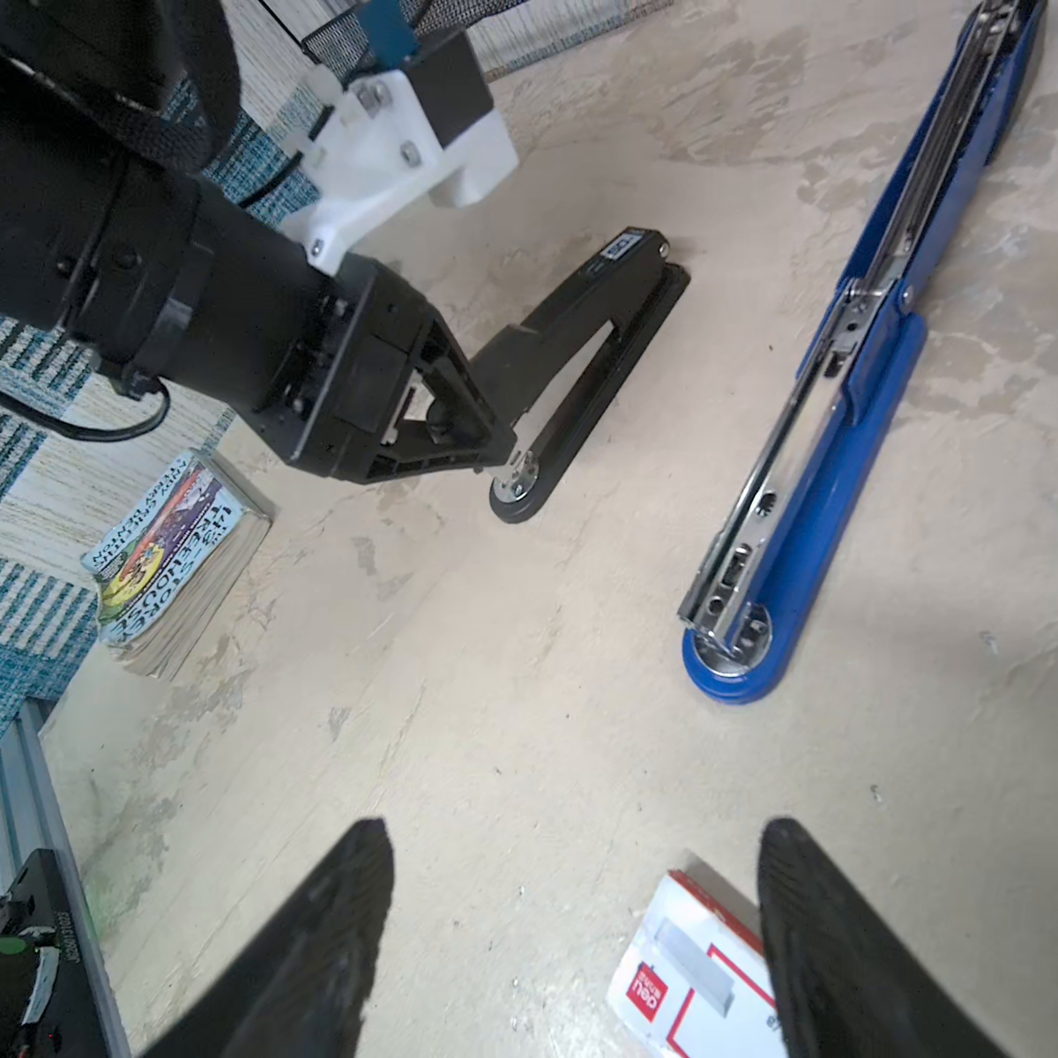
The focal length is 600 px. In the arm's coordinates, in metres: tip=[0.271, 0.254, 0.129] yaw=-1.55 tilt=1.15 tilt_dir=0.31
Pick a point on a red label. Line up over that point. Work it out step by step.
Red label: at (690, 980)
Where the gripper would land: (776, 902)
Offset right in the image ≈ -0.025 m
Offset up in the image ≈ -0.017 m
Image right, in the arm's axes = (cos(yaw), sin(yaw)) = (cos(-1.55), sin(-1.55)) = (0.021, -1.000)
Image up, in the arm's axes = (-sin(yaw), cos(yaw)) = (1.000, 0.021)
Move = offset right × image right + offset up × image up = -0.025 × (0.021, -1.000) + (-0.017) × (1.000, 0.021) = (-0.018, 0.025) m
Goal = tip + move = (0.271, 0.254) + (-0.018, 0.025) = (0.253, 0.279) m
Distance to move = √((-0.018)² + 0.025²) = 0.031 m
Already lined up (within 0.02 m)? 0.031 ≥ 0.02, so no
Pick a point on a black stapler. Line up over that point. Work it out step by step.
Black stapler: at (599, 320)
Where the gripper would land: (776, 902)
Offset right in the image ≈ -0.030 m
Offset up in the image ≈ 0.225 m
Image right, in the arm's axes = (cos(yaw), sin(yaw)) = (cos(-1.55), sin(-1.55)) = (0.021, -1.000)
Image up, in the arm's axes = (-sin(yaw), cos(yaw)) = (1.000, 0.021)
Move = offset right × image right + offset up × image up = -0.030 × (0.021, -1.000) + 0.225 × (1.000, 0.021) = (0.224, 0.035) m
Goal = tip + move = (0.271, 0.254) + (0.224, 0.035) = (0.495, 0.289) m
Distance to move = √(0.224² + 0.035²) = 0.227 m
Already lined up (within 0.02 m)? 0.227 ≥ 0.02, so no
